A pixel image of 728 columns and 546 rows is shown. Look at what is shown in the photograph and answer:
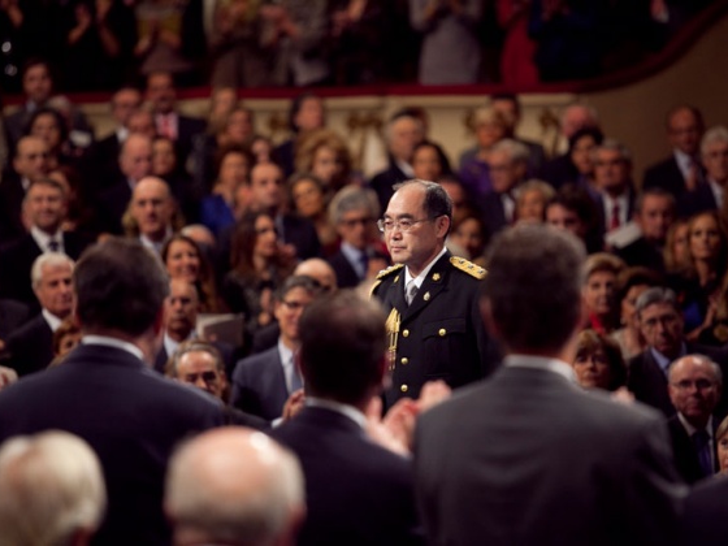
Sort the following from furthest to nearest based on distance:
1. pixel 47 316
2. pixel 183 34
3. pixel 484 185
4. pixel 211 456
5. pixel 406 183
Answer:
1. pixel 183 34
2. pixel 484 185
3. pixel 47 316
4. pixel 406 183
5. pixel 211 456

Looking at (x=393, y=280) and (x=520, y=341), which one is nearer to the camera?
(x=520, y=341)

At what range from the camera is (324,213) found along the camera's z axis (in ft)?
56.5

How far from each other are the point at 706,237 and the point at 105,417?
9.11m

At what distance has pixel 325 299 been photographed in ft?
19.4

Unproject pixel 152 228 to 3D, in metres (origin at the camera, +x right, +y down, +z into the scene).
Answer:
(-1.24, -0.26, 15.80)

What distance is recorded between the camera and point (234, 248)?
51.1ft

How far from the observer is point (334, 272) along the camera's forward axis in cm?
1519

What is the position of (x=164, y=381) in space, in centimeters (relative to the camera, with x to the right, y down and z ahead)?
(-47, 26, 632)

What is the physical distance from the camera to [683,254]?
1514cm

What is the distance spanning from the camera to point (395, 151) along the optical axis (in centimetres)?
1824

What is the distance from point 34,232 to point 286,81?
6.34m

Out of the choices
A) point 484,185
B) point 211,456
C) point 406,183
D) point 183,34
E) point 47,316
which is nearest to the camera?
point 211,456

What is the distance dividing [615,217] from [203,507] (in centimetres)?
1247

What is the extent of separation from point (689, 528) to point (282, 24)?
15.7 metres

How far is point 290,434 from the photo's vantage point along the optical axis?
5845 millimetres

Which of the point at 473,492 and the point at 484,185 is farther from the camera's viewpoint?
the point at 484,185

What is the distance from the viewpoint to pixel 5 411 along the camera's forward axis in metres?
6.33

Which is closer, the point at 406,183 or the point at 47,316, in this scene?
the point at 406,183

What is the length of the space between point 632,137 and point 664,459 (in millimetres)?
14913

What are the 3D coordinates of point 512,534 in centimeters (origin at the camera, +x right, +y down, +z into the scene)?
(29, 52, 528)

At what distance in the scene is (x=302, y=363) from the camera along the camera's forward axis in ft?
19.5

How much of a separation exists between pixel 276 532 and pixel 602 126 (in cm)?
1533
